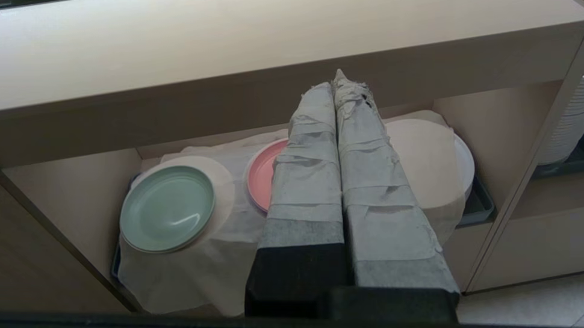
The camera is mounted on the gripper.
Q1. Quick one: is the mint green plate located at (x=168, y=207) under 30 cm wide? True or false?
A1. true

